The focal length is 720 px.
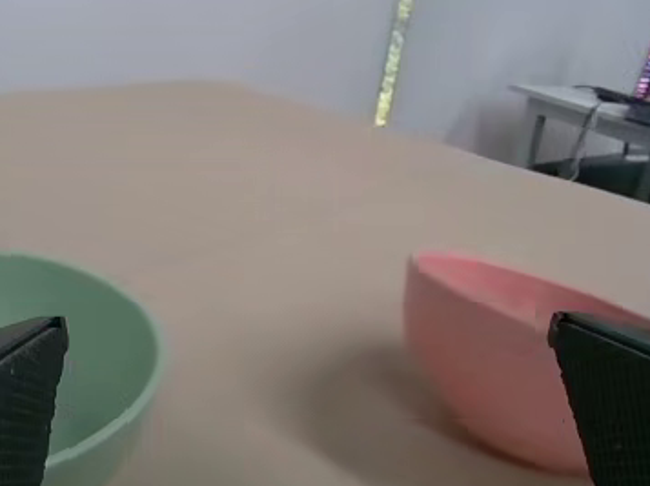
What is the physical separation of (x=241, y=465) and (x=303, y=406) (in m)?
0.048

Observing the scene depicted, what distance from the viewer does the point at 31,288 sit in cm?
26.3

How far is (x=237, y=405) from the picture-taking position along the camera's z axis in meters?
0.291

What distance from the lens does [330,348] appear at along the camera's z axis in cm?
35.0

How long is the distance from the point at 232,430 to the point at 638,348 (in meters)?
0.211

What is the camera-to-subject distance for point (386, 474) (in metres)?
0.269

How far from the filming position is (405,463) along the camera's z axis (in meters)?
0.277

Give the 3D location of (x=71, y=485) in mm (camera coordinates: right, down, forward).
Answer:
(-64, 62, 174)

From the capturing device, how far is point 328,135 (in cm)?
78.9

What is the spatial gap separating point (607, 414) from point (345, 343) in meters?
0.270

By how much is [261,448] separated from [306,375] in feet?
0.196

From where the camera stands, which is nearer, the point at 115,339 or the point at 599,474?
the point at 599,474

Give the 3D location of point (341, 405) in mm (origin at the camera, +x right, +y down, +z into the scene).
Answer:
(7, 69, 305)

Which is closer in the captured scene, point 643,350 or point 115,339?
point 643,350

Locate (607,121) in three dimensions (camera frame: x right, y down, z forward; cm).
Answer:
(51.3, -22.3, 138.7)

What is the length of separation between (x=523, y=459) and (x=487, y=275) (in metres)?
0.095

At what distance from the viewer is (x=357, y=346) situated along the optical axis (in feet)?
1.170

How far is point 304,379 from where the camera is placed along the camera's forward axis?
0.319 metres

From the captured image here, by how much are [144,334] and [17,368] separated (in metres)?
0.156

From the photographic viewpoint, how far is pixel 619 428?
0.088 m
